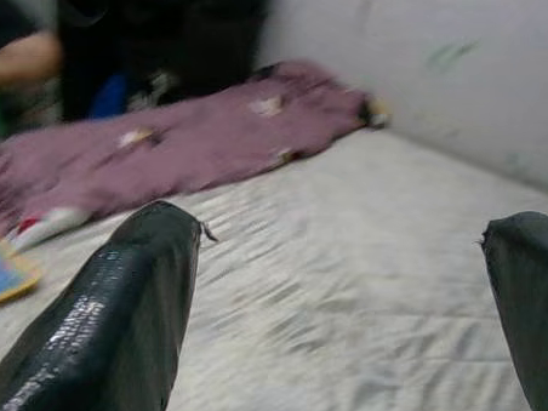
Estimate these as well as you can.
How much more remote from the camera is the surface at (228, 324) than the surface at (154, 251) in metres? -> 0.592 m
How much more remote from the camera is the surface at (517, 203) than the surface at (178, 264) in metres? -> 1.103 m
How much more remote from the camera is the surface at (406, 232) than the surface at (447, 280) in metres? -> 0.133 m
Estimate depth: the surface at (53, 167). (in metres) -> 0.938 m
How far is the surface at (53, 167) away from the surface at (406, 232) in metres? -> 0.680 m
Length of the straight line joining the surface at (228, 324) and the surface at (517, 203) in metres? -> 0.861 m
